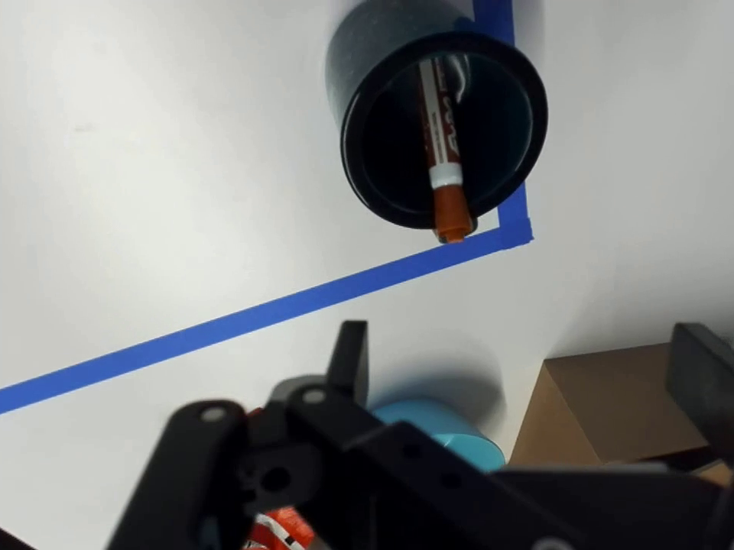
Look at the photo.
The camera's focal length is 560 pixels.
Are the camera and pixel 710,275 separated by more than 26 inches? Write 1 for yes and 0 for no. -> 0
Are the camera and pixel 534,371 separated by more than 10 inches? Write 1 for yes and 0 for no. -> 1
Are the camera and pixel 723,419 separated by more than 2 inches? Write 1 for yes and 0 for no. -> 1
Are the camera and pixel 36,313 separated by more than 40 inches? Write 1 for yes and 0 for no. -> 0
